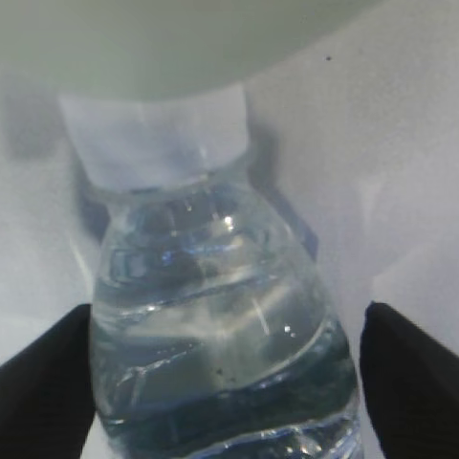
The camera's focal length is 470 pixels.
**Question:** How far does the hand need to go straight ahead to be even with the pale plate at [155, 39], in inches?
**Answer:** 0.5 inches

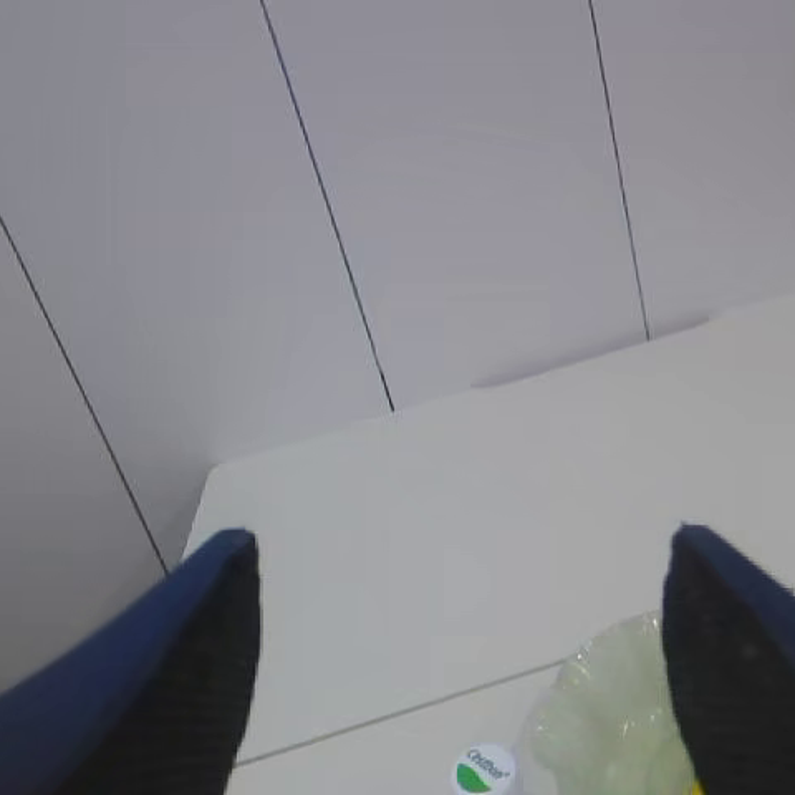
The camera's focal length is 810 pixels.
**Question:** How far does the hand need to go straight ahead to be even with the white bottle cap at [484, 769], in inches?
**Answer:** 6.8 inches

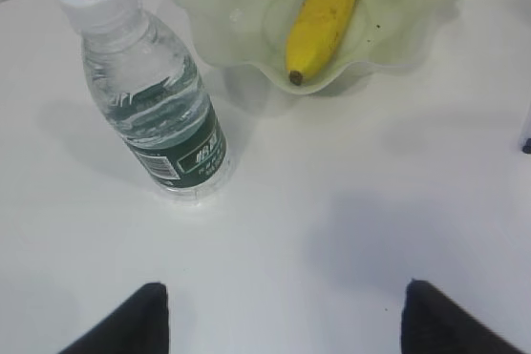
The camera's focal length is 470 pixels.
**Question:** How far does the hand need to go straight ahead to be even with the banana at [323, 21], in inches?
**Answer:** 11.1 inches

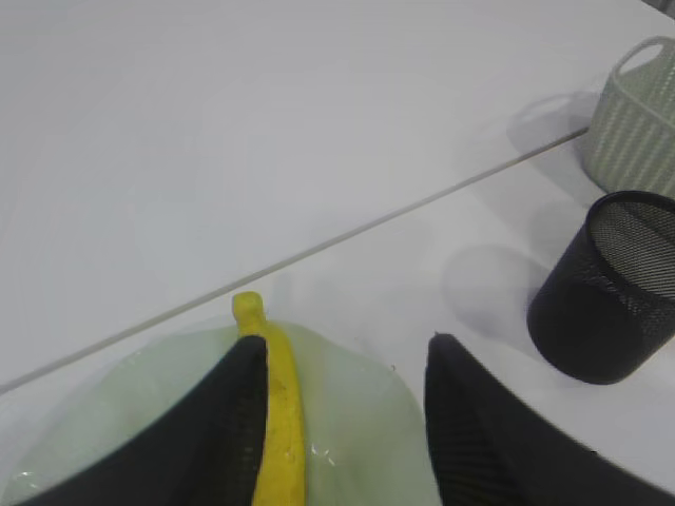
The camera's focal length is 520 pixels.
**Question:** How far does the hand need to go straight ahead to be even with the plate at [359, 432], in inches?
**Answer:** 5.3 inches

